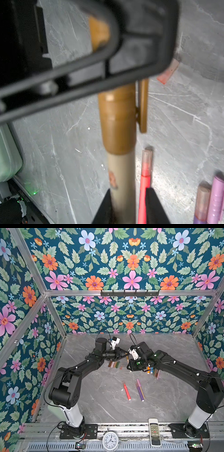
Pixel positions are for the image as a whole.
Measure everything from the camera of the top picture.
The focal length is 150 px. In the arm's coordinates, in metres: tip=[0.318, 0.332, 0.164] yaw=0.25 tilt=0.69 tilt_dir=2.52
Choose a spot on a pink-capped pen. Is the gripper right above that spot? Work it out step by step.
Pink-capped pen: at (217, 198)
Spot straight below the gripper: (175, 149)
Gap right in the picture: about 0.053 m
Gap up in the picture: about -0.051 m
Picture right, in the arm's axes = (cos(yaw), sin(yaw)) = (cos(0.25), sin(0.25)) = (0.969, 0.247)
Picture up, in the arm's axes = (-sin(yaw), cos(yaw)) = (-0.247, 0.969)
Move = gap right * picture right + gap up * picture up = 0.053 * (0.969, 0.247) + (-0.051) * (-0.247, 0.969) = (0.064, -0.036) m
Goal = tip + move = (0.318, 0.332) + (0.064, -0.036) = (0.382, 0.296) m
Length of the move = sqrt(0.064^2 + (-0.036)^2) = 0.073 m
Lined up (within 0.02 m)? 0.073 >= 0.02, so no
